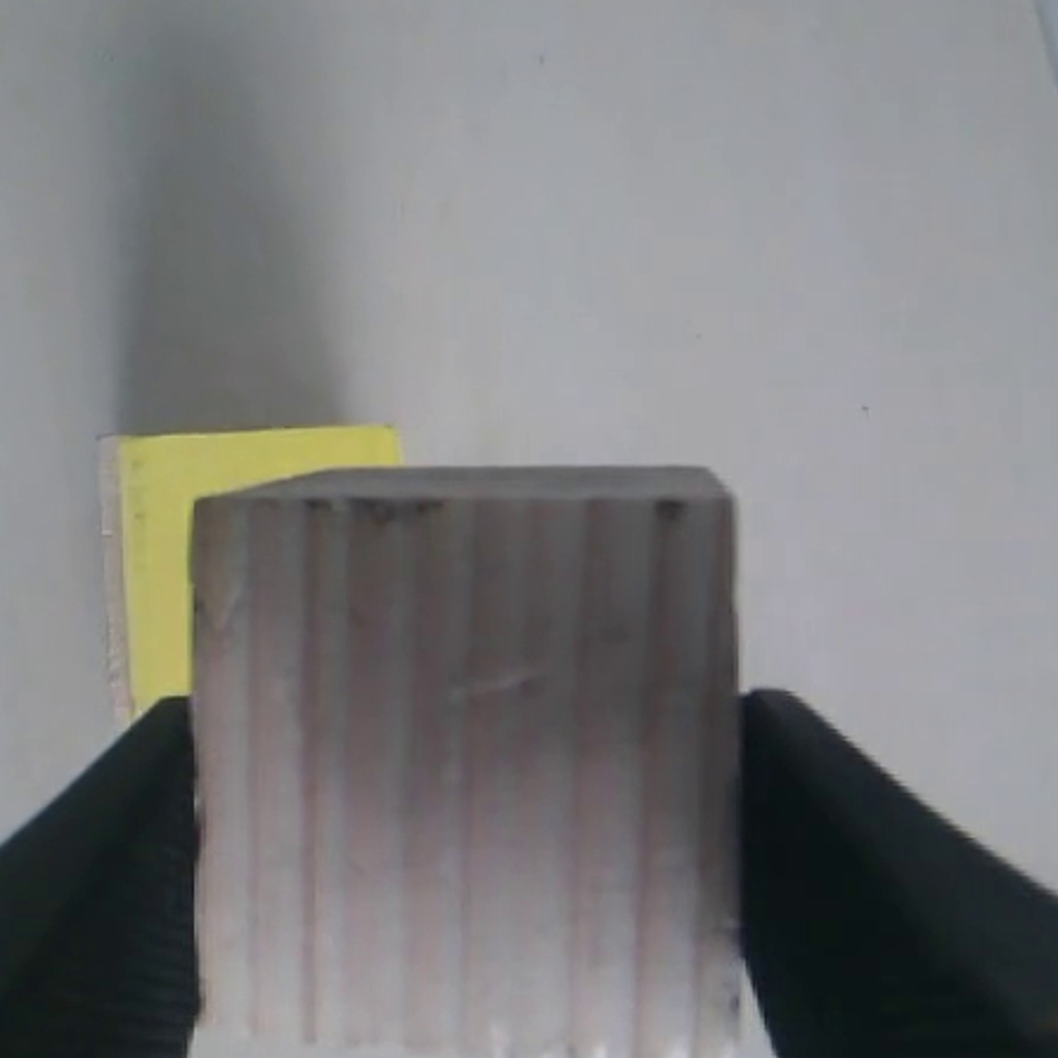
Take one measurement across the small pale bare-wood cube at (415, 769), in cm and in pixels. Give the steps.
Real span ≈ 4.5 cm
Edges: (200, 769), (734, 769)
Apparent span = 734 - 200 = 534 px
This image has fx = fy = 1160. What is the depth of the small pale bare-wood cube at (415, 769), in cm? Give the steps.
Depth = focal length · real span / apparent span = 1160 · 4.5 / 534 = 9.8 cm
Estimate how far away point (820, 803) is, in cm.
9.4
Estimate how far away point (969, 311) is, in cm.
45.6
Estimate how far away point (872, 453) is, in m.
0.436
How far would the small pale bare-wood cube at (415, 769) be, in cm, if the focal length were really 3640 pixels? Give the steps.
Depth = focal length · real span / apparent span = 3640 · 4.5 / 534 = 30.7 cm
